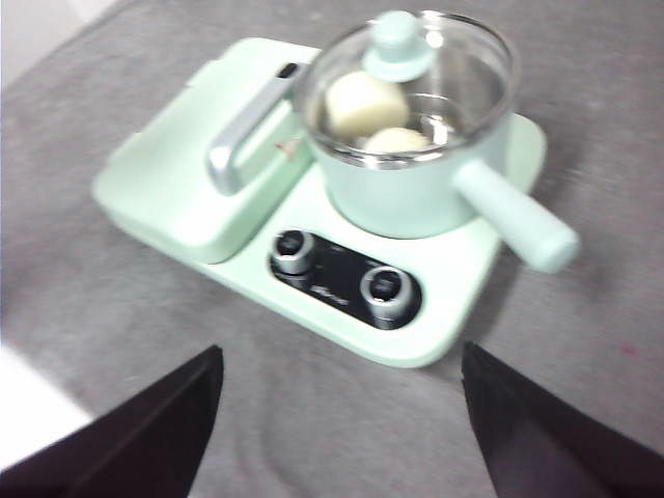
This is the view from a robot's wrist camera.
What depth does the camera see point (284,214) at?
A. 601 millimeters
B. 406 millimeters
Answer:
B
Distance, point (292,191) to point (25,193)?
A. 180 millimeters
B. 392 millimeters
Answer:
B
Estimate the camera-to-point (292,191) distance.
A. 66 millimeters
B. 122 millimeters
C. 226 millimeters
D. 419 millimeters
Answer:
D
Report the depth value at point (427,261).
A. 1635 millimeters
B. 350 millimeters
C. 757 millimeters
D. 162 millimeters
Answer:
B
